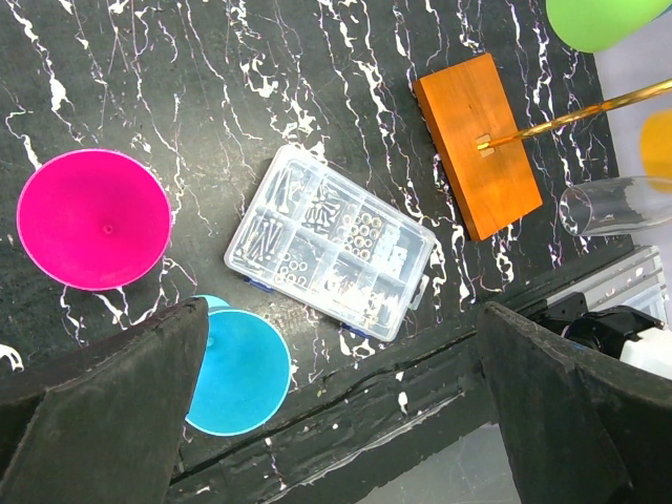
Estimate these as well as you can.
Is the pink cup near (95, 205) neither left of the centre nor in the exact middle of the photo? no
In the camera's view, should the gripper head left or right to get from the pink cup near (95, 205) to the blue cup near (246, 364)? right
